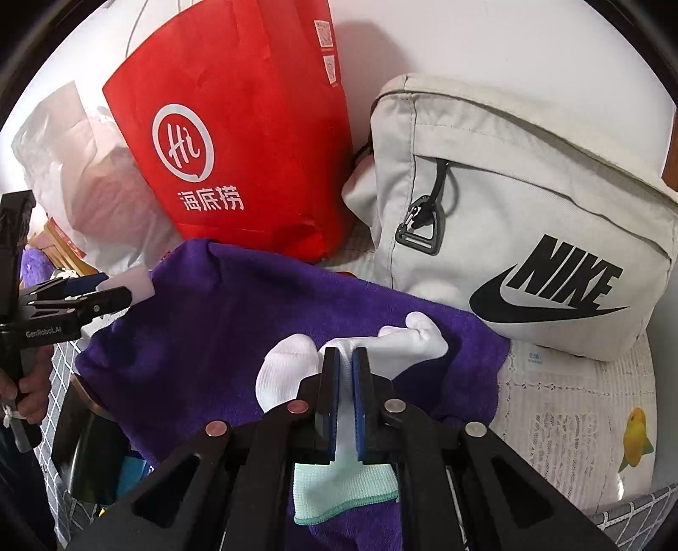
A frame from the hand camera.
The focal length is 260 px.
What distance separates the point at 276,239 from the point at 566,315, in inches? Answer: About 10.1 inches
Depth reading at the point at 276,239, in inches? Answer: About 9.4 inches
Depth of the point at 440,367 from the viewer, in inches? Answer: About 6.3 inches
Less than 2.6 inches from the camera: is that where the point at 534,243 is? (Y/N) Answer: N
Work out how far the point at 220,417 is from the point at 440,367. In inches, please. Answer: About 6.8 inches
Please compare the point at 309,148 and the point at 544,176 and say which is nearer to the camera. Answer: The point at 544,176
